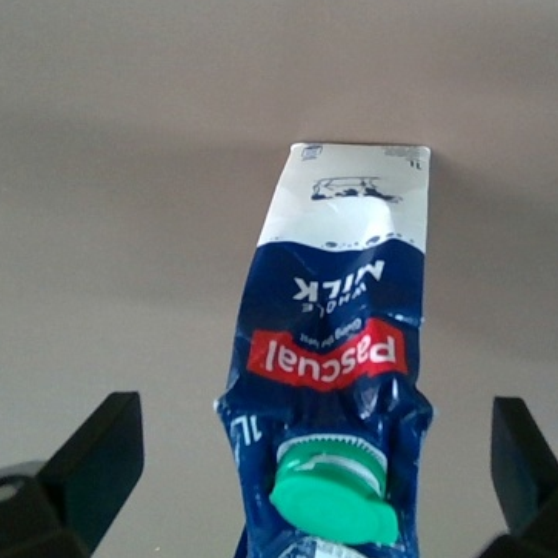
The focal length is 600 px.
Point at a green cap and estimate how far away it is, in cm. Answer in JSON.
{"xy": [329, 492], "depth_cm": 15.2}
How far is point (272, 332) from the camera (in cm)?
18.3
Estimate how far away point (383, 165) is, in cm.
28.5
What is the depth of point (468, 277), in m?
0.35
